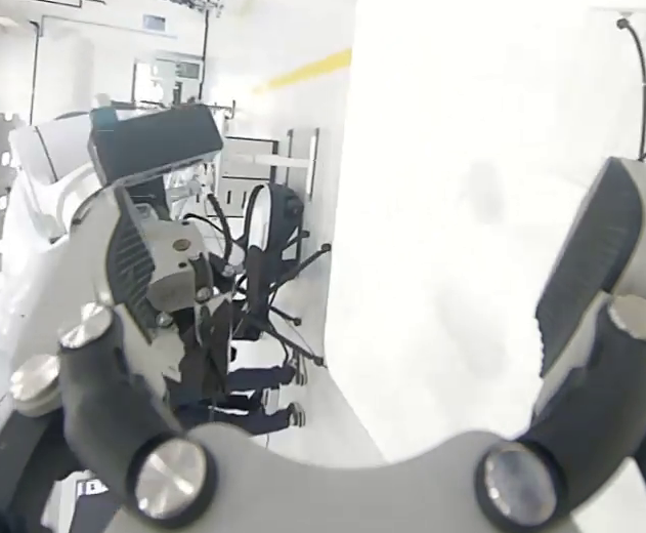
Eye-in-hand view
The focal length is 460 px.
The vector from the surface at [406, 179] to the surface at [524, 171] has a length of one hundred seventy-four millimetres.
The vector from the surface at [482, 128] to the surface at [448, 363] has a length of one hundred ninety-nine millimetres.
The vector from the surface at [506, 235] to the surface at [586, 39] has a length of one hundred forty-five millimetres.
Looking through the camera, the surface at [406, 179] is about four hundred seventy-four millimetres away.
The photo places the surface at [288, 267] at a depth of three thousand thirty-six millimetres.
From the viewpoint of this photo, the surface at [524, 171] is three hundred eleven millimetres away.
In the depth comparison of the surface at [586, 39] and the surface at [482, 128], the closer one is the surface at [586, 39].
